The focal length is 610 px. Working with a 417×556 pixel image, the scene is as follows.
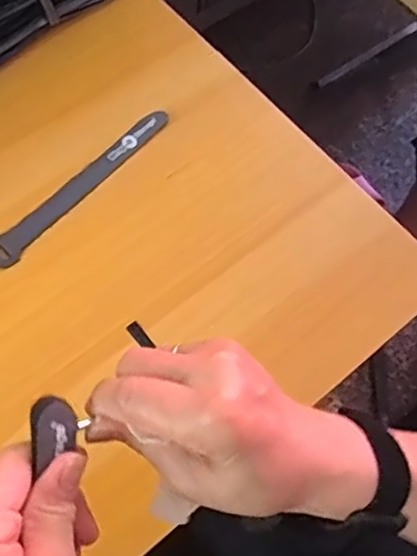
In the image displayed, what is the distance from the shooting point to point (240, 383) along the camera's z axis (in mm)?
282

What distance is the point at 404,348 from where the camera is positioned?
107.2cm

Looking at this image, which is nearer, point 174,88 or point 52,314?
point 52,314

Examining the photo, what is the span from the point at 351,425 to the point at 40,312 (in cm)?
25.2

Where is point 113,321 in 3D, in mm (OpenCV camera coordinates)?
(-77, 35, 490)

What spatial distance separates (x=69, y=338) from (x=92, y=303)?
0.03m

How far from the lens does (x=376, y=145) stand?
1227 millimetres

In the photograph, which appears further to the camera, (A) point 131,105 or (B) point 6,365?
(A) point 131,105

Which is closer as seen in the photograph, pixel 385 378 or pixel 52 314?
pixel 52 314

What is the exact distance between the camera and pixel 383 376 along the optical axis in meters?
1.02

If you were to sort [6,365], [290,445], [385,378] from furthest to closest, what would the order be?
1. [385,378]
2. [6,365]
3. [290,445]

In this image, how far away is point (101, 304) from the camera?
48.8 cm

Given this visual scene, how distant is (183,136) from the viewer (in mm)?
526

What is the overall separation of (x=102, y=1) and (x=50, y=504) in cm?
48.3

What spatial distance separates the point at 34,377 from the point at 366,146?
0.94m

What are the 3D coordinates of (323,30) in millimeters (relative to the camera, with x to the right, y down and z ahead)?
(256, -556, 1353)

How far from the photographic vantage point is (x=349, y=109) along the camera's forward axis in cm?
122.9

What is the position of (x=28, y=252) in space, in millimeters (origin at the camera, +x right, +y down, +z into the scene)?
(-143, -21, 473)

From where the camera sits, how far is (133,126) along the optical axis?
0.53 metres

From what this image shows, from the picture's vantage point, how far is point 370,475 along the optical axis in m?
0.32

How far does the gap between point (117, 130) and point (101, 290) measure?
14.5cm

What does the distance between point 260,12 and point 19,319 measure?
1.11 m

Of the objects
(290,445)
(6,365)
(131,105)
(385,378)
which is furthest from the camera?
(385,378)
